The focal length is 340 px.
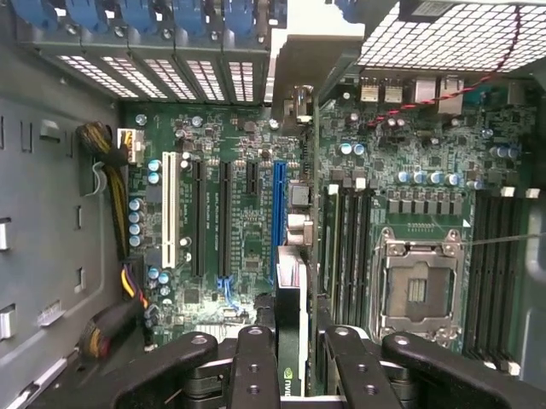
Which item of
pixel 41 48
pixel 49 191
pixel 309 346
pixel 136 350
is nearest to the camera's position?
pixel 309 346

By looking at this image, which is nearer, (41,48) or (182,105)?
(41,48)

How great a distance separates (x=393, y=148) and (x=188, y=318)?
0.685 feet

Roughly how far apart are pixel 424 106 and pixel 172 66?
0.584ft

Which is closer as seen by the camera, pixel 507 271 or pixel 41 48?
pixel 41 48

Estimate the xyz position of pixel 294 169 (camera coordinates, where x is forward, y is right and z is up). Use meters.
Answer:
(0.258, 0.017, 0.030)

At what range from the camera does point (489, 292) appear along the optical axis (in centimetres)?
27.5

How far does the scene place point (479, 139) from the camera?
264 mm

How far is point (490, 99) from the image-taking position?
0.841 feet

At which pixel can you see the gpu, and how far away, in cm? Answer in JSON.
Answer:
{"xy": [290, 340], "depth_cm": 12.2}

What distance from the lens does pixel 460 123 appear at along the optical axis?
0.860ft

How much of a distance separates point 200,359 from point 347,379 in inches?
1.61

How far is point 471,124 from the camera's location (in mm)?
263

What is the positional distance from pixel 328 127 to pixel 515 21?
13.0cm

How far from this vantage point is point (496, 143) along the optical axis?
0.871 ft

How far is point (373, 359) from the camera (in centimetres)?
8.9

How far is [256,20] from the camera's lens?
5.45 inches

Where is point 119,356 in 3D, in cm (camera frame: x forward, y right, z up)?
(20.4, -9.4, -9.1)
